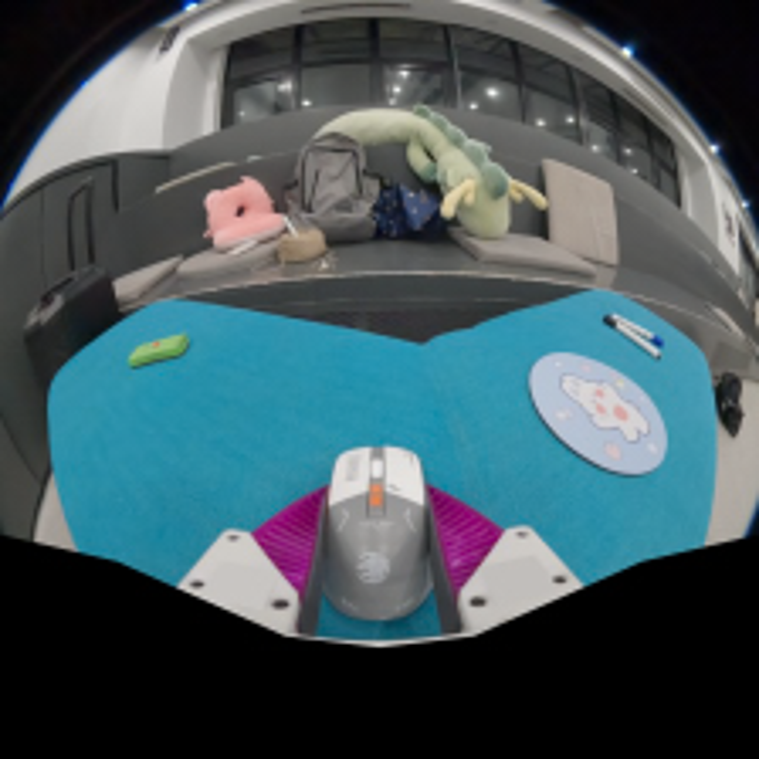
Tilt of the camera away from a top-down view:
54 degrees
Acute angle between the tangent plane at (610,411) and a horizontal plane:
1 degree
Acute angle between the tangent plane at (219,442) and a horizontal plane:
0 degrees
